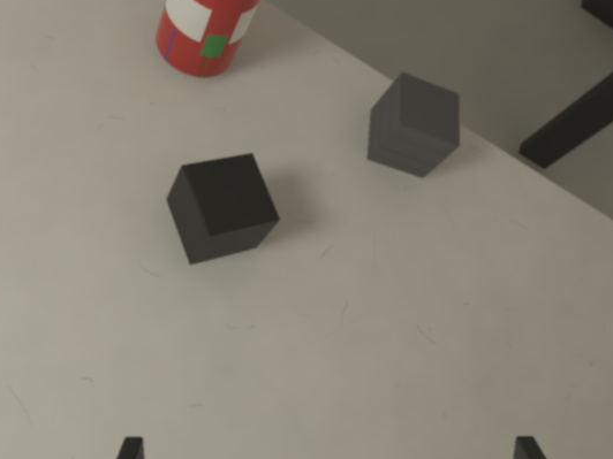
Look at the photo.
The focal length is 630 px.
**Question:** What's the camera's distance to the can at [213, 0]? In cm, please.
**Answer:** 35.0 cm or so.

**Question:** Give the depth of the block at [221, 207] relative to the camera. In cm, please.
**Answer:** Maybe 33.1 cm.

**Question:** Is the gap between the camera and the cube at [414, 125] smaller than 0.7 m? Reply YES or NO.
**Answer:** YES.

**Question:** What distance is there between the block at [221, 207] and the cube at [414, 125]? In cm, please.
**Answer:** I'd say 15.0 cm.

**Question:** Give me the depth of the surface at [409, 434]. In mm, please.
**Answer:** Maybe 368 mm.

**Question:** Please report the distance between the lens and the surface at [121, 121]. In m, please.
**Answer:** I'd say 0.378 m.

